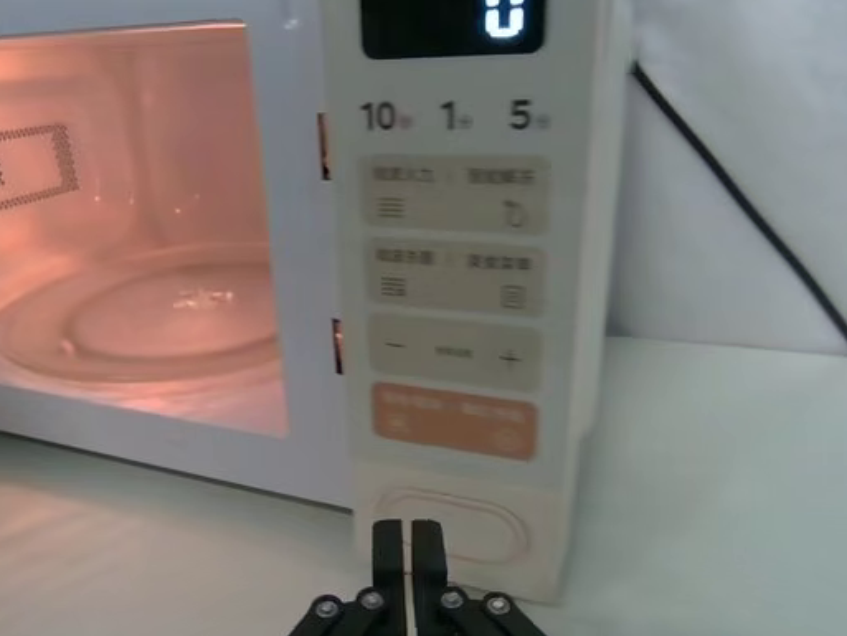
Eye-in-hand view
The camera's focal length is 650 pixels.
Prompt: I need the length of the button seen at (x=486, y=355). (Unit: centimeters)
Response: around 5.7 centimeters

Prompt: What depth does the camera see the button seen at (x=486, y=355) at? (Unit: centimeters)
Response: around 21.1 centimeters

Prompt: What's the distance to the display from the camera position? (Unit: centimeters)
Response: around 17.3 centimeters

